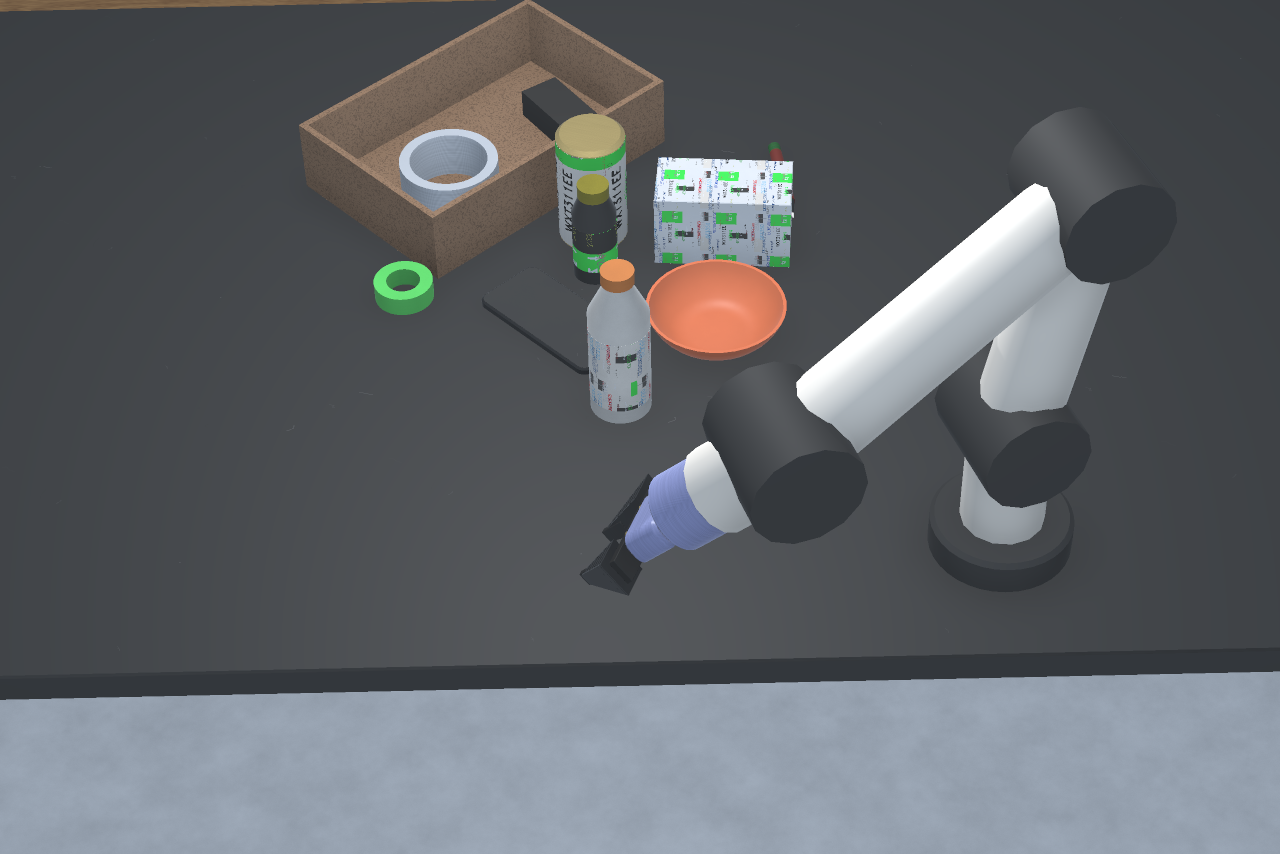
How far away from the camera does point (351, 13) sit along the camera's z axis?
2.804m

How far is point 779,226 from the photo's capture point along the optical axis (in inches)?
96.74

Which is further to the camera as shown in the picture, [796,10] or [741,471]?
[796,10]

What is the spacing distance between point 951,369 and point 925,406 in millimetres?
402

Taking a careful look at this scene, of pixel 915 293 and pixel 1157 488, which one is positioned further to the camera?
pixel 1157 488

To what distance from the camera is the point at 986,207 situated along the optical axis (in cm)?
255.1

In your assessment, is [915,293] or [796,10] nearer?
[915,293]

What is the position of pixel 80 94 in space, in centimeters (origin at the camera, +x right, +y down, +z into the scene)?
(-57.9, -34.4, 270.9)

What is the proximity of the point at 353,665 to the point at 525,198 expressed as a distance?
1.889 feet

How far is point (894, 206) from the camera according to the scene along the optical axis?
2555 millimetres

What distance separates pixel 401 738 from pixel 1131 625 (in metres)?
1.043

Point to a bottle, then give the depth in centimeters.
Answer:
[619,346], 227.7 centimeters

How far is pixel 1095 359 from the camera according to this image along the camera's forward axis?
2392mm

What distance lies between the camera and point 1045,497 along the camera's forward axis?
2.128m

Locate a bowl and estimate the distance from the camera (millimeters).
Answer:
(716, 309), 2445 millimeters

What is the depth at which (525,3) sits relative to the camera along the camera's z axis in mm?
2682

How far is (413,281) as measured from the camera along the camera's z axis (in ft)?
8.132

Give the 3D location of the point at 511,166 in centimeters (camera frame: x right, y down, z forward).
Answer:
(-12.2, -24.8, 249.0)

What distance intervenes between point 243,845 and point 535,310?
759mm
